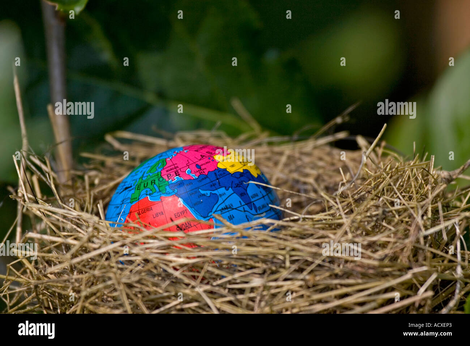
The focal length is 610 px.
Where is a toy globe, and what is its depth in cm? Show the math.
Location: (194, 190)
Endpoints: (112, 195), (268, 184)
Apparent size = √((268 − 112)² + (195 − 184)²) = 156 px
Real size ≈ 6.6 cm
Distance = focal length × real size ÷ apparent size = 610 × 6.6 ÷ 156 = 25.8 cm
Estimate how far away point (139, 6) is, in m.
0.37
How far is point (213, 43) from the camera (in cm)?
37.6
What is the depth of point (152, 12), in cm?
36.9
